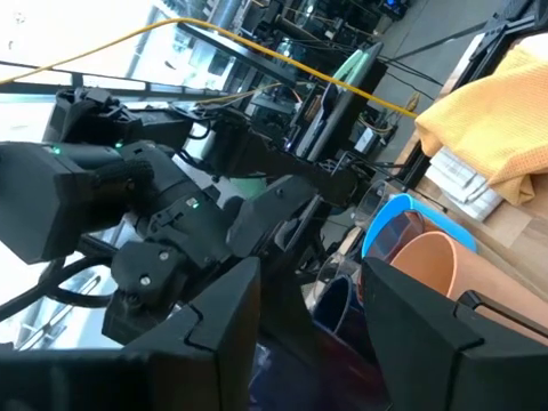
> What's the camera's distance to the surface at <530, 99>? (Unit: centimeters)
42.8 cm
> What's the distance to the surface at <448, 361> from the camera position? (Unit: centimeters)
6.3 cm
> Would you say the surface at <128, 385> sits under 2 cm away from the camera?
no
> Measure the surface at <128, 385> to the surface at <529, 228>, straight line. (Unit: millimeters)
445 mm
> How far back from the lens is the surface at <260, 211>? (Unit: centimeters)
19.3 cm
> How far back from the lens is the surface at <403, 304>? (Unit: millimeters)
79 mm
